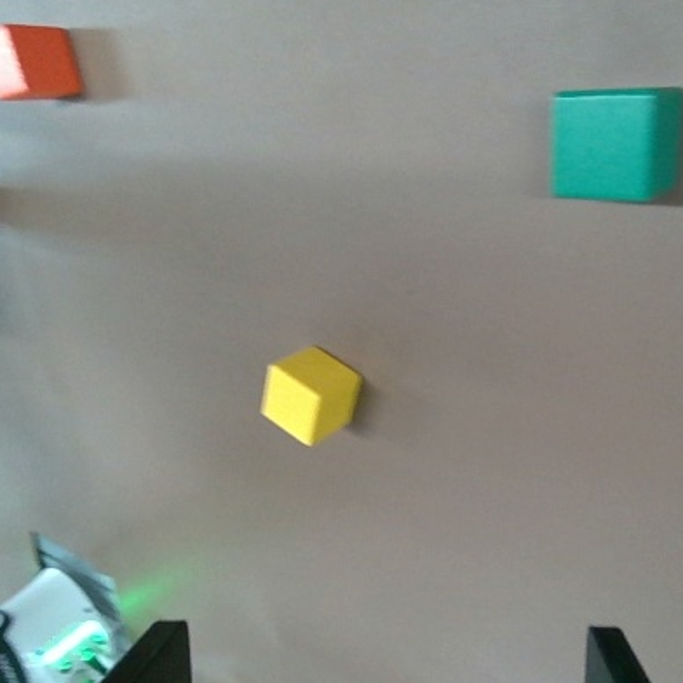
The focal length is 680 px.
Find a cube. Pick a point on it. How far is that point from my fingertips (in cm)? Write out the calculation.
Where the fingertips would meet: pixel (395, 640), depth ≈ 16.4 cm
Cube: pixel (615, 138), depth ≈ 30.8 cm
Ahead = object depth − fingertip depth = 30.8 − 16.4 = 14.4 cm
Right of the fingertips ≈ 9.1 cm
Down from the fingertips ≈ -17.7 cm
Total distance = √(ahead² + right² + down²) = √(14.4² + 9.1² + (-17.7)²) = 24.6 cm
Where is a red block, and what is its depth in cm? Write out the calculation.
Position in the image: (27, 60)
Opposite edges: (27, 27), (30, 98)
Size in pixels = √((30 − 27)² + (98 − 27)²) = 71 px
Actual size ≈ 5.4 cm
Depth = focal length × actual size ÷ size in pixels = 680 × 5.4 ÷ 71 = 51.7 cm
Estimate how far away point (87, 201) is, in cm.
63.1
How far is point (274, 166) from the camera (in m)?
0.492
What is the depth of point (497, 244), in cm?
41.8
